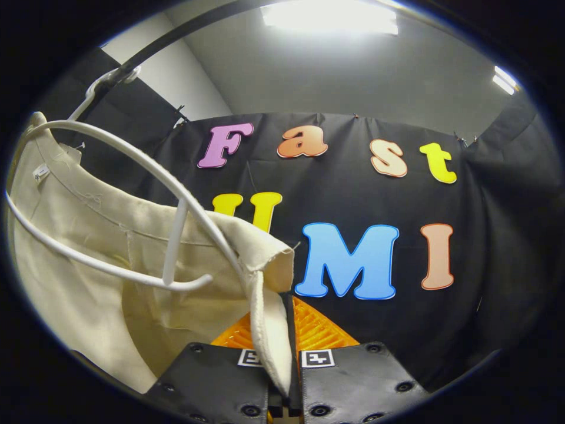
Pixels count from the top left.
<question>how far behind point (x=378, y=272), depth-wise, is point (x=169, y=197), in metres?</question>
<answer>0.231m.</answer>
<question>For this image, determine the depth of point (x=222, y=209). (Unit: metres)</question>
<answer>0.747m.</answer>
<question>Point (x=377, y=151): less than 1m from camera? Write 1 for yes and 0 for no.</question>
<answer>1</answer>
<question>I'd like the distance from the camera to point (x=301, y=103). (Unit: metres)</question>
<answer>2.060m.</answer>
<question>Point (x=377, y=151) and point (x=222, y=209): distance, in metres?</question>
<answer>0.734m.</answer>
